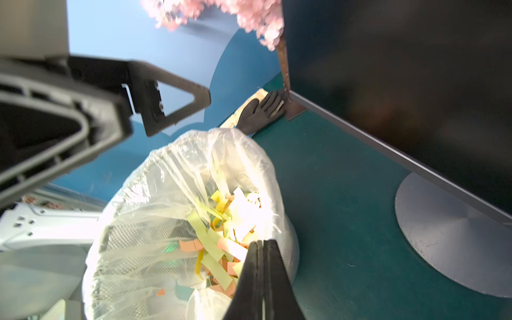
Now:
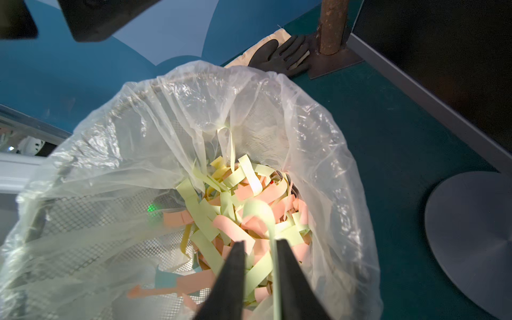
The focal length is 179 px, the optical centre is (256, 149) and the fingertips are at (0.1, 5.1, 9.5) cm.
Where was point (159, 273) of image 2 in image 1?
[178, 286]
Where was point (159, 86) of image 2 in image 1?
[169, 149]
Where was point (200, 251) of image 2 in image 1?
[211, 273]
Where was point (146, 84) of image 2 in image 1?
[162, 149]
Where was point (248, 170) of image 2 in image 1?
[242, 198]
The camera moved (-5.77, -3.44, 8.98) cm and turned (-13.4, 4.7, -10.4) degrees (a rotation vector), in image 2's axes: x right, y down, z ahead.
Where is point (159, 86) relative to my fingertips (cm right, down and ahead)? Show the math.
In image 1: (169, 149)
Lens distortion: small
Corrected for the turn = (169, 149) rotated by (13.4, -4.7, 10.4) degrees = (152, 87)
Shift in x = 152 − 159 = -7 px, too small to triangulate
Depth by eye ≈ 16.1 cm
Right of the camera ≈ -8.8 cm
Down from the camera ≈ -5.3 cm
Offset = (right, down, depth) − fingertips = (-8.8, -5.3, 16.1) − (0.1, 5.1, 9.5) = (-8.9, -10.4, 6.6) cm
Between the fingers? no
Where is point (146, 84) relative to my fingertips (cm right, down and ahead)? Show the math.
In image 1: (162, 149)
Lens distortion: small
Corrected for the turn = (162, 149) rotated by (13.4, -4.7, 10.4) degrees = (144, 85)
Shift in x = 144 − 146 = -2 px, too small to triangulate
Depth by eye ≈ 16.0 cm
Right of the camera ≈ -9.9 cm
Down from the camera ≈ -5.4 cm
Offset = (right, down, depth) − fingertips = (-9.9, -5.4, 16.0) − (0.1, 5.1, 9.5) = (-10.0, -10.5, 6.5) cm
Between the fingers? no
